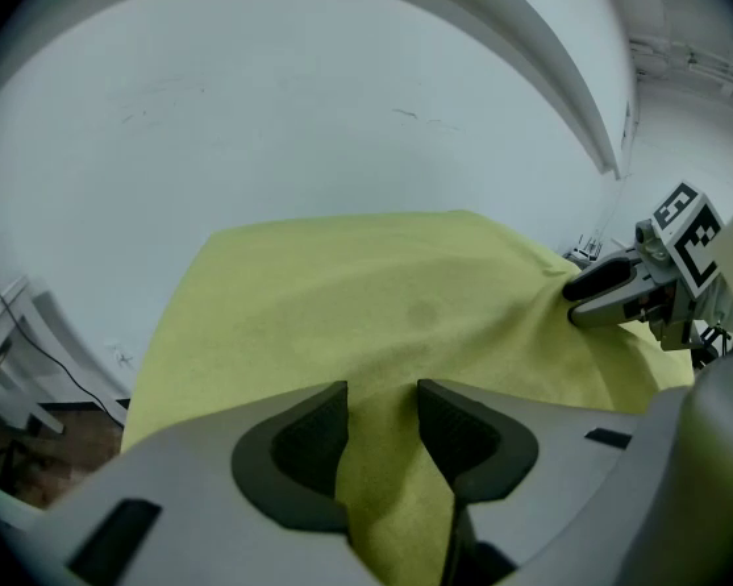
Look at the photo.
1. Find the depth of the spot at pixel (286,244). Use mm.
214 mm.
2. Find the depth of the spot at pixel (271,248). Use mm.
206 mm.
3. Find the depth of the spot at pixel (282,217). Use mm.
470 mm.
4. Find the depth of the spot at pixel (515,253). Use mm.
229 mm.
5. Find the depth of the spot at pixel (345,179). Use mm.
473 mm.
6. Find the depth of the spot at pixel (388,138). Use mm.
443 mm.
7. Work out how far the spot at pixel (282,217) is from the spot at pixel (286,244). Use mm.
315 mm.
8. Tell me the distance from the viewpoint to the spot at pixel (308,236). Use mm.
233 mm.
